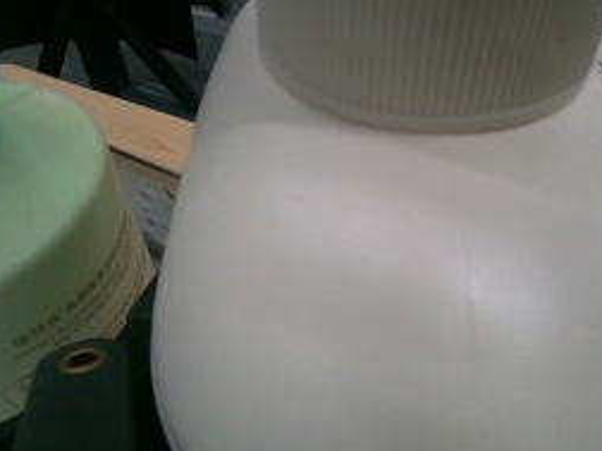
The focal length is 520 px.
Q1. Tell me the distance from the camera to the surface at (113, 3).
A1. From the look of it, the surface at (113, 3) is 1.391 meters from the camera.

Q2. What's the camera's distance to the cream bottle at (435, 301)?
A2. The cream bottle at (435, 301) is at a depth of 0.057 meters.

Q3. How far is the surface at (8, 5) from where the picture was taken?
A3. The surface at (8, 5) lies at roughly 1.357 meters from the camera.

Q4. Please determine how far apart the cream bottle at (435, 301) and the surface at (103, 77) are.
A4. The Euclidean distance from the cream bottle at (435, 301) to the surface at (103, 77) measures 1.628 meters.

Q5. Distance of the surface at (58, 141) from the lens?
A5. In this image, the depth of the surface at (58, 141) is roughly 0.127 meters.

